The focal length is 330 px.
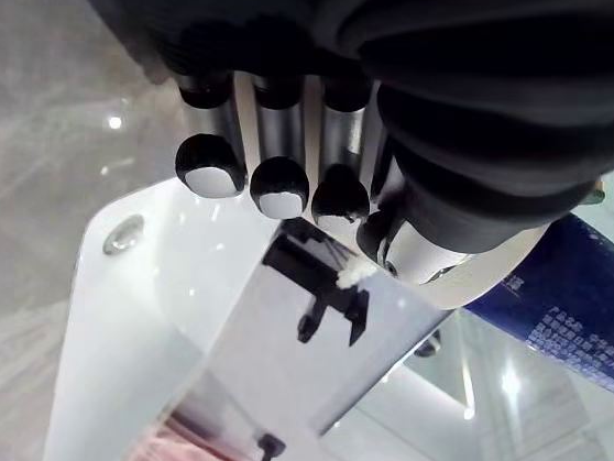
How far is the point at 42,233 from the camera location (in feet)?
0.533

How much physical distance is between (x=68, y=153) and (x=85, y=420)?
0.362 metres

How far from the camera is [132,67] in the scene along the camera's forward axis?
4.70 inches

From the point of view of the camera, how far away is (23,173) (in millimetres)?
122

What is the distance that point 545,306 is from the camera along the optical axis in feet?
0.555

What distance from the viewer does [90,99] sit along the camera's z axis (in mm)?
120

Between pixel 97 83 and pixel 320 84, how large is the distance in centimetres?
7.8

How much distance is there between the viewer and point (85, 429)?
1.178ft

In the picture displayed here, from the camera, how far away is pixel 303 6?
6.9cm

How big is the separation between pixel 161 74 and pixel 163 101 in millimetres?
19

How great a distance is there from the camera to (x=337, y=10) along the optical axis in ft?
0.202

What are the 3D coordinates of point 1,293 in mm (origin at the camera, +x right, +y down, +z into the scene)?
(-136, 28, 147)

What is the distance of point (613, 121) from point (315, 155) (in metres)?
0.093

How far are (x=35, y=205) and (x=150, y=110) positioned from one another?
6.3 cm

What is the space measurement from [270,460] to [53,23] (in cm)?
94.8

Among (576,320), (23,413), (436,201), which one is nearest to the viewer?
(436,201)

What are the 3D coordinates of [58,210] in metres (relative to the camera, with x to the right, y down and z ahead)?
(-0.121, -0.010, 0.163)

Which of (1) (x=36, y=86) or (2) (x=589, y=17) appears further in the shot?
(1) (x=36, y=86)

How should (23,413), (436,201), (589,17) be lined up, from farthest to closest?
(23,413), (436,201), (589,17)

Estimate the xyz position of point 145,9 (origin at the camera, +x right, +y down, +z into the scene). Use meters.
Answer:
(-0.035, -0.048, 0.075)

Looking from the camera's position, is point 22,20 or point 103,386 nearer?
point 22,20

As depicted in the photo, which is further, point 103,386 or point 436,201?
point 103,386

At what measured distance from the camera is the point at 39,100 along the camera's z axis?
10.5cm
